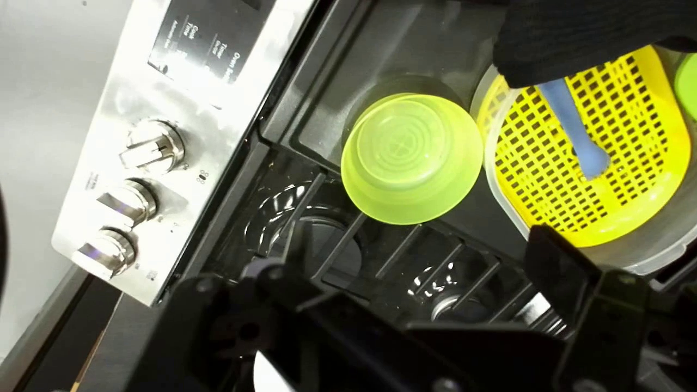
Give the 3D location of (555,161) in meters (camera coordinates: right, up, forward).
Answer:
(0.193, 0.033, 0.373)

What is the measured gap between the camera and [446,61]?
1.124 feet

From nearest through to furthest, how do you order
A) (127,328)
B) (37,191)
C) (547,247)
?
(547,247)
(37,191)
(127,328)

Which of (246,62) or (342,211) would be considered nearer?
(246,62)

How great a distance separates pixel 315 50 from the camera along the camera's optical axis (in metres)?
0.329

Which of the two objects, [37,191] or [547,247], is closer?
[547,247]

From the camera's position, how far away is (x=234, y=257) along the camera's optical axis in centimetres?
45.4

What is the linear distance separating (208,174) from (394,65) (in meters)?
0.206

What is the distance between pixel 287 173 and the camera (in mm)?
402

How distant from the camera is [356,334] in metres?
0.084

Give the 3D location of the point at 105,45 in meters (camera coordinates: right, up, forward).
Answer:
(-0.215, 0.134, 0.354)

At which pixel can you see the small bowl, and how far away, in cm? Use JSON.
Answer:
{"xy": [410, 158], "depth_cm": 37.0}

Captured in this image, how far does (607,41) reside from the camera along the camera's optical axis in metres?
0.217

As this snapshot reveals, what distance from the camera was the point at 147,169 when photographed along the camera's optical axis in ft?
1.226

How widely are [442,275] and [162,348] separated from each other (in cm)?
42.5

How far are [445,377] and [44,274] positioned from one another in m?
0.566

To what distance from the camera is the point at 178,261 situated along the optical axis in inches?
17.21

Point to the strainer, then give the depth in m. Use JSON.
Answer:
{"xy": [625, 147], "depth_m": 0.366}

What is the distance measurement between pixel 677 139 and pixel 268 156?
1.212 ft
